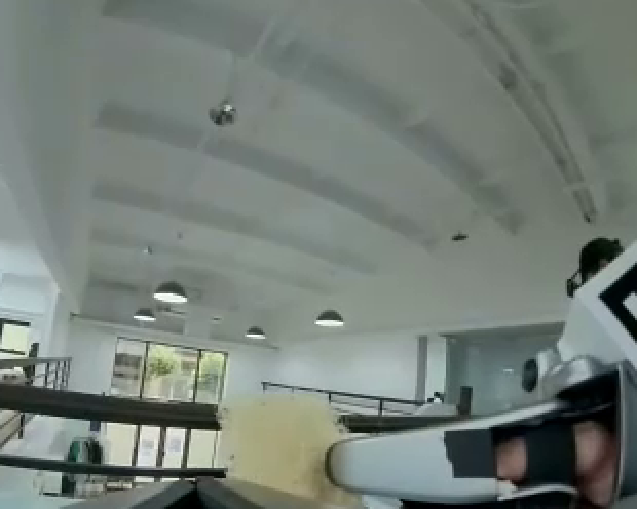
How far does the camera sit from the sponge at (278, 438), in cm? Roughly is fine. 15 cm
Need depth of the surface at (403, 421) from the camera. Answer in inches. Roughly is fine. 59 in
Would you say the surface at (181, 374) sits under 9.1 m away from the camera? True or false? true
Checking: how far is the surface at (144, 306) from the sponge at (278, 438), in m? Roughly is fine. 6.29 m
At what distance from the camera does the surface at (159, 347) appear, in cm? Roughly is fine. 506 cm
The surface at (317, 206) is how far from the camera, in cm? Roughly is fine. 464 cm
